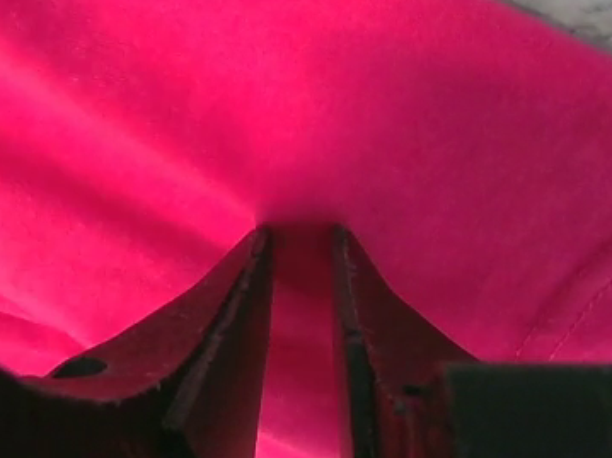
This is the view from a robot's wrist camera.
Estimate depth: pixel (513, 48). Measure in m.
0.114
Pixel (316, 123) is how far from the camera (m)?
0.128
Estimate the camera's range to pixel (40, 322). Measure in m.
0.166
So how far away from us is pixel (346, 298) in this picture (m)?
0.109
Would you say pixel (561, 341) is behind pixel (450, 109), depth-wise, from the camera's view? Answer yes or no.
Yes
